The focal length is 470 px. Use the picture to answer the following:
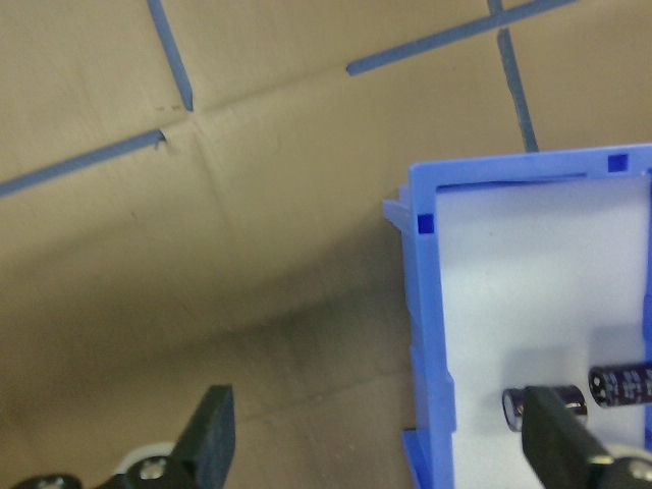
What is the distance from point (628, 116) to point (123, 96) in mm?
395

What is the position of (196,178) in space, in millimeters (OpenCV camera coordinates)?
(-107, -53, 375)

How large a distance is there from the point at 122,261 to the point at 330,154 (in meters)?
0.189

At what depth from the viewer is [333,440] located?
1.330 feet

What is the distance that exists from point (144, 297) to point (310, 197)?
0.524ft

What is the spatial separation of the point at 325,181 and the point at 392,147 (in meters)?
0.060

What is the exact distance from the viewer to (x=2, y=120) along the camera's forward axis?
1.204 feet

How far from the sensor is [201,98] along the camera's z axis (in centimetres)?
36.7

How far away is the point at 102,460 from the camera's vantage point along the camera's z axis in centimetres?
40.4

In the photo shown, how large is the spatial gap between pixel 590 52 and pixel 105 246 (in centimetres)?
41.2

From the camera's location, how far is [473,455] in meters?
0.386

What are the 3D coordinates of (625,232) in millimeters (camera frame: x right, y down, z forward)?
(227, -9, 362)

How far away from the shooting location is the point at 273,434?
1.325ft

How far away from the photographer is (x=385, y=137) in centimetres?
37.2

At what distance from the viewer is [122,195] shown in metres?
0.376

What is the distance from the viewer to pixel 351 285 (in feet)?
1.273

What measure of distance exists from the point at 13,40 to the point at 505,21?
377 mm

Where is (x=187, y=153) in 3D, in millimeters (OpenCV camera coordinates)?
(-112, -72, 372)
